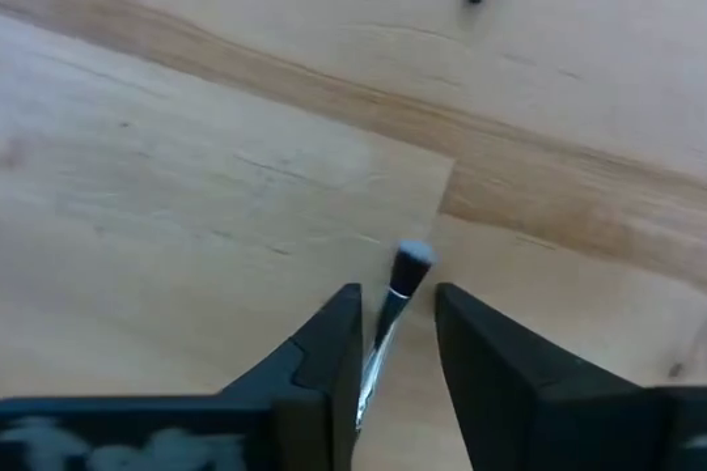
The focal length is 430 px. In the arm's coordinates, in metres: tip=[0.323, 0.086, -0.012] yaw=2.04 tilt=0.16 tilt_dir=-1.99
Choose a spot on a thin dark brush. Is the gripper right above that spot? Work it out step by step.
Thin dark brush: at (402, 280)
Spot straight below the gripper: (408, 303)
Gap right in the image ≈ -0.001 m
Gap up in the image ≈ 0.006 m
Image right, in the arm's axes = (cos(yaw), sin(yaw)) = (cos(2.04), sin(2.04)) = (-0.452, 0.892)
Image up, in the arm's axes = (-sin(yaw), cos(yaw)) = (-0.892, -0.452)
Move = gap right × image right + gap up × image up = -0.001 × (-0.452, 0.892) + 0.006 × (-0.892, -0.452) = (-0.005, -0.004) m
New position = tip + move = (0.323, 0.086) + (-0.005, -0.004) = (0.318, 0.082) m
Length of the move = √((-0.005)² + (-0.004)²) = 0.006 m
Lined up (within 0.02 m)? 0.006 < 0.02, so yes
